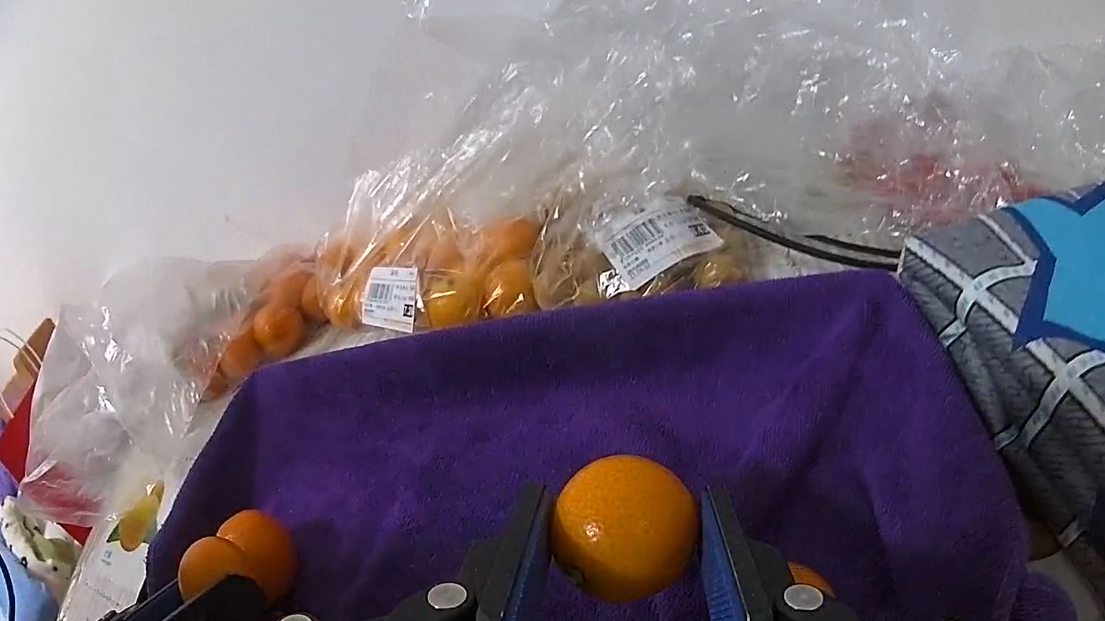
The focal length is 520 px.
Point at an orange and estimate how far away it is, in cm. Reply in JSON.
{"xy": [625, 525], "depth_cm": 10.6}
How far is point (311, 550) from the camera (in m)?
0.182
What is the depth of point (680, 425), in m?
0.184
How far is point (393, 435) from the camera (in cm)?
22.1
